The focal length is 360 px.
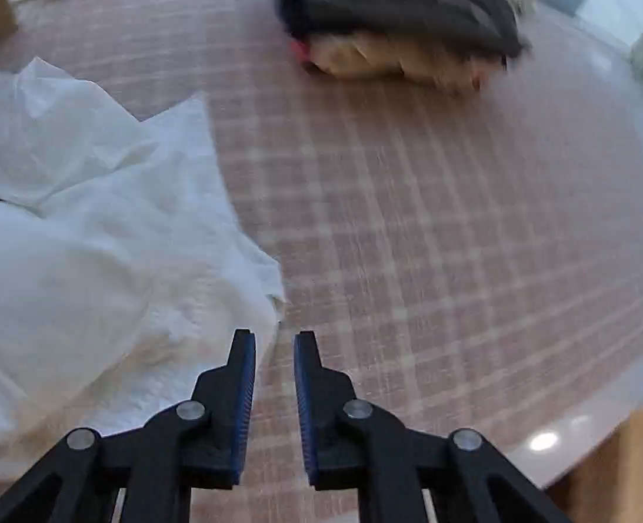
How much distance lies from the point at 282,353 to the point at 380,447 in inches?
10.95

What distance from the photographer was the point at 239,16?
1.431 feet

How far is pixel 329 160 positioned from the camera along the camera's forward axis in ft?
1.268

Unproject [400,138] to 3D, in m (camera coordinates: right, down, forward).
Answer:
(0.100, -0.148, 0.417)

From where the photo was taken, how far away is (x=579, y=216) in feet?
1.584

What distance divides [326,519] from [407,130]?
0.456 metres

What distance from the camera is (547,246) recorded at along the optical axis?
444mm

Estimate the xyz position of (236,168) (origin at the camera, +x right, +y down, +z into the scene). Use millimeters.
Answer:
(-88, -97, 362)

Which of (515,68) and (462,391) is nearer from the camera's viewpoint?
(462,391)

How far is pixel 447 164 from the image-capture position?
422 mm

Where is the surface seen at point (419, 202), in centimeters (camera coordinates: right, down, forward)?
(11.3, -6.5, 40.0)

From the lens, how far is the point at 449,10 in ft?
1.107

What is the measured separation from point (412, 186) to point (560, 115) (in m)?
0.423

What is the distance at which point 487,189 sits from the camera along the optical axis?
1.407ft

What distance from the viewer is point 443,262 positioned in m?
0.394

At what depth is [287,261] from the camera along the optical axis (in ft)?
1.170

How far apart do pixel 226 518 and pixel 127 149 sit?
0.404m

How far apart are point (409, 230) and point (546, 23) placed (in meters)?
0.851

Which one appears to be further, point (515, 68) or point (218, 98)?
point (515, 68)

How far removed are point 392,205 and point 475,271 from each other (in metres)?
0.129
